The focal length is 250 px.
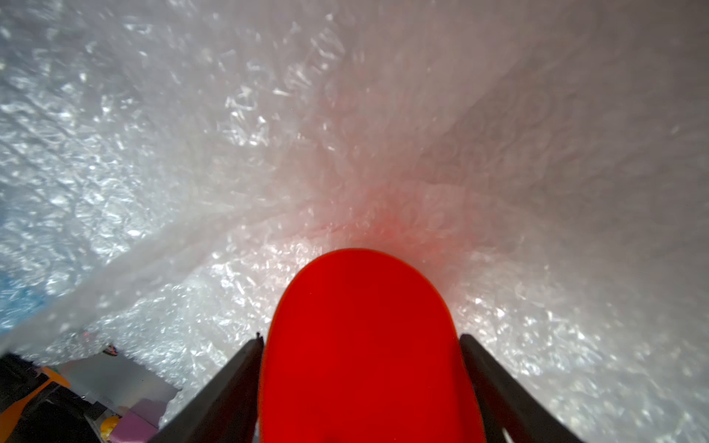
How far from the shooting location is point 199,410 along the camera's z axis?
6.3 centimetres

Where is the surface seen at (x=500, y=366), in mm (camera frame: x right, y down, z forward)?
(44, 42, 76)

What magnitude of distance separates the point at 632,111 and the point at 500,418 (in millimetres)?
102

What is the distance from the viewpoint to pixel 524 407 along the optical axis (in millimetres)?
62

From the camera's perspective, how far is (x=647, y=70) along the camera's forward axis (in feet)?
0.26

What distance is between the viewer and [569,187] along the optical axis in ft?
0.31

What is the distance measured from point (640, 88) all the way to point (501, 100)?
0.04m

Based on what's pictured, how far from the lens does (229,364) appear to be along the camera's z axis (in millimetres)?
79

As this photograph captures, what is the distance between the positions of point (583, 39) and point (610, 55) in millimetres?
10

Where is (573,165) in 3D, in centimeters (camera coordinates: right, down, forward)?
(8.0, -1.8, 9.1)

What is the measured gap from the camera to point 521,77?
0.285ft

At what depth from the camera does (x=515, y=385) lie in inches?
2.75

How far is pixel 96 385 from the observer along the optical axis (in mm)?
512

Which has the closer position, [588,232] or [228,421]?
[228,421]

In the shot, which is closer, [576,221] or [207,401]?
[207,401]

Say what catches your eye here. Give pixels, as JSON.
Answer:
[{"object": "red bowl", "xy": [365, 364]}]

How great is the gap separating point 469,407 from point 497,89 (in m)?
0.10
